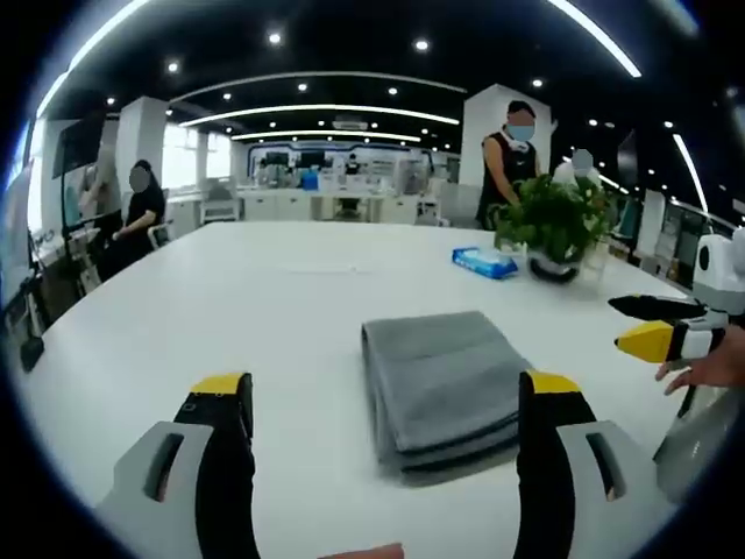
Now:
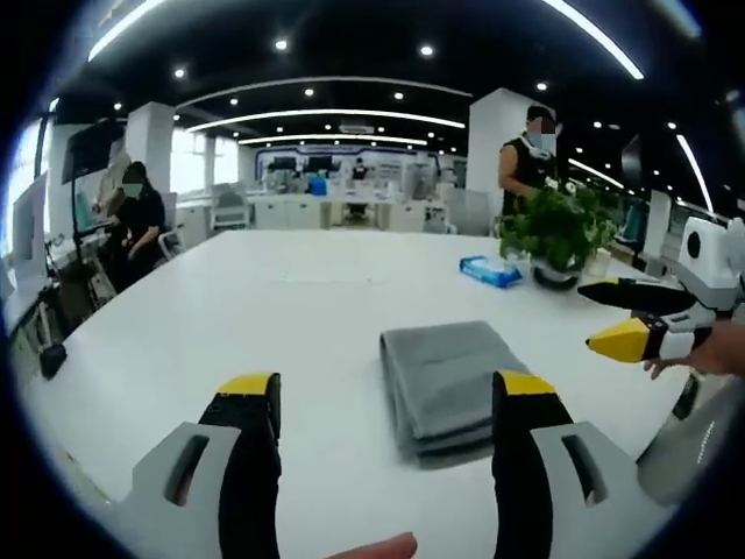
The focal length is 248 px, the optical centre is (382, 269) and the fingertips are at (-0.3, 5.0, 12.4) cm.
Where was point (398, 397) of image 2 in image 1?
[379, 398]
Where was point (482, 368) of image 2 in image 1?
[481, 364]
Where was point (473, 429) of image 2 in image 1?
[470, 439]
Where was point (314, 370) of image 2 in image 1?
[291, 365]
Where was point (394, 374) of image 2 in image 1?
[375, 371]
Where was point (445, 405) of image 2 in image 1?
[435, 410]
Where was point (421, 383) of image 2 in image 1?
[408, 382]
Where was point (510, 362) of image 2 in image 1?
[511, 357]
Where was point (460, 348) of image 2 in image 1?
[453, 341]
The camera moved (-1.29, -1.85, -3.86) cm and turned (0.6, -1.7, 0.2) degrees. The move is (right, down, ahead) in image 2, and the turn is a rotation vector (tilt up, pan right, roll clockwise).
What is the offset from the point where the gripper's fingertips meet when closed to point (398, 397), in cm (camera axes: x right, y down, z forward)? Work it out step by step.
Same point in image 1: (379, 398)
Lens distortion: too large to triangulate
Depth ≈ 24.3 cm
Right of the camera ≈ 1.8 cm
Down from the camera ≈ 13.9 cm
From the fingertips = (right, down, depth) - fingertips = (1.8, 13.9, 24.3) - (-0.3, 5.0, 12.4) = (2.1, 8.9, 11.9) cm
Between the fingers? no
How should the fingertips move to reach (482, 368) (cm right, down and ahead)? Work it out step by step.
Same point in image 1: (481, 364)
Lens distortion: too large to triangulate
Depth ≈ 25.9 cm
Right of the camera ≈ 11.9 cm
Down from the camera ≈ 11.7 cm
From the fingertips = (right, down, depth) - fingertips = (11.9, 11.7, 25.9) - (-0.3, 5.0, 12.4) = (12.2, 6.7, 13.5) cm
Between the fingers? no
